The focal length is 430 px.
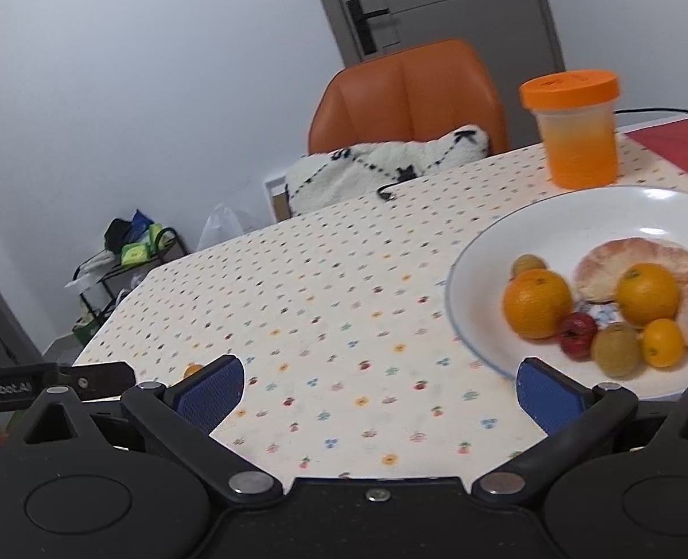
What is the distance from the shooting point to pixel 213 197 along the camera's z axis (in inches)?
74.36

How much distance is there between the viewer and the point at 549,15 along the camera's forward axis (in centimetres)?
136.1

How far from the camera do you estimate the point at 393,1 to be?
1410 millimetres

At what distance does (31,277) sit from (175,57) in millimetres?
1704

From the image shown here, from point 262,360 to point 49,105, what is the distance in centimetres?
219.7

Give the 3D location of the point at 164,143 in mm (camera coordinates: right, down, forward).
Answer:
(-830, -605, 1773)

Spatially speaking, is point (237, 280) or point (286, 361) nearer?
point (286, 361)

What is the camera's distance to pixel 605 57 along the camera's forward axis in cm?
110.8

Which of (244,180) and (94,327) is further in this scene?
(94,327)

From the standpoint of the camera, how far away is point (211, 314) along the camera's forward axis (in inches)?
16.98

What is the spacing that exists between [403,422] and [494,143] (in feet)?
2.334

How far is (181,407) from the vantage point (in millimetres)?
96

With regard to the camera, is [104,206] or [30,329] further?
[30,329]

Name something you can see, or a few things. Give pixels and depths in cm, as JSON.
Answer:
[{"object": "red fruit", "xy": [578, 333], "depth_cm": 19.9}, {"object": "orange-lidded jar", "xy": [575, 131], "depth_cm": 34.0}]

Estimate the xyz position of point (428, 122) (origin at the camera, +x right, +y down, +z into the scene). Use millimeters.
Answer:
(191, -358, 922)

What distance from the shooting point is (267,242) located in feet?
1.811

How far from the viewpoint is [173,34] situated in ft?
4.997

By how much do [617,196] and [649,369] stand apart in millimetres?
152
